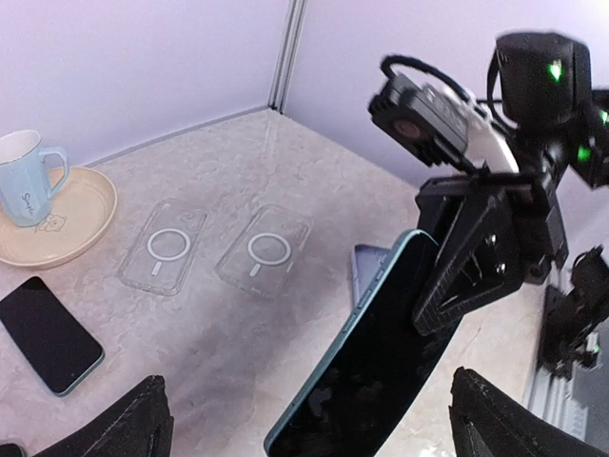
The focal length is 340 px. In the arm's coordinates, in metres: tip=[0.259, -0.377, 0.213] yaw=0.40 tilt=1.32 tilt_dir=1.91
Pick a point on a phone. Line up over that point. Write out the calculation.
Phone: pixel (377, 366)
Going straight down, the gripper lands at: (278, 446)
Error right in the image ~ 0.046 m
Error up in the image ~ 0.037 m
Image right, in the arm's axes = (cos(yaw), sin(yaw)) = (cos(0.40), sin(0.40)) = (0.921, 0.389)
Image up, in the arm's axes = (-sin(yaw), cos(yaw)) = (-0.389, 0.921)
Move = error right * image right + error up * image up = 0.046 * (0.921, 0.389) + 0.037 * (-0.389, 0.921) = (0.028, 0.052) m
Goal = tip + move = (0.259, -0.377) + (0.028, 0.052) = (0.287, -0.325) m
Length of the move = sqrt(0.028**2 + 0.052**2) = 0.059 m
Already lined up (within 0.02 m)? 0.059 >= 0.02, so no
